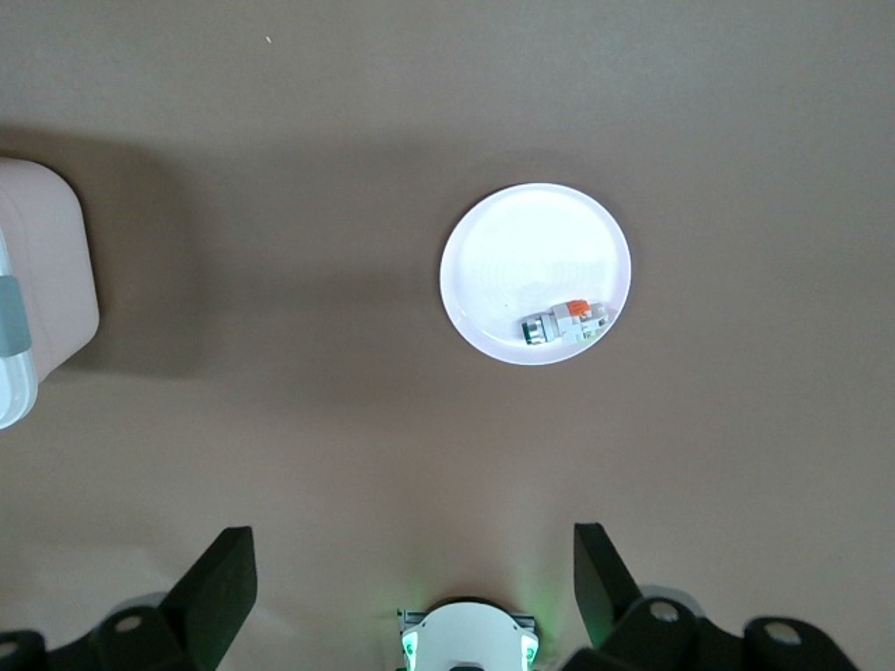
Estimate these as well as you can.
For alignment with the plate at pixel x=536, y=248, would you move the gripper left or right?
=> Easy: right.
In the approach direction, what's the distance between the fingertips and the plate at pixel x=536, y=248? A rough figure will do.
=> The plate at pixel x=536, y=248: 38cm.
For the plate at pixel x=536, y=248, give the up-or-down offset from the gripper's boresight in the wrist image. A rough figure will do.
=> The plate at pixel x=536, y=248 is 10cm up.
